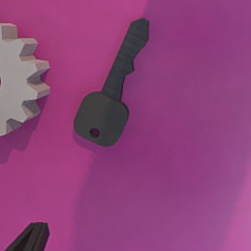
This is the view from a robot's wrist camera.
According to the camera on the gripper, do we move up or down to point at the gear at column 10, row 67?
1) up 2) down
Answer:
1
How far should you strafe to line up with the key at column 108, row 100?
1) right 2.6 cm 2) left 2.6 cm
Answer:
2
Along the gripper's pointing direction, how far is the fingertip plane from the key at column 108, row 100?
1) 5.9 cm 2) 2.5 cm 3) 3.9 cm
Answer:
3
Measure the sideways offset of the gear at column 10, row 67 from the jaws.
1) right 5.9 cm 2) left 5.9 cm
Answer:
2
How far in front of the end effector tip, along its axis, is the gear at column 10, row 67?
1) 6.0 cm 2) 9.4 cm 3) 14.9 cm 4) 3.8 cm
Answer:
4
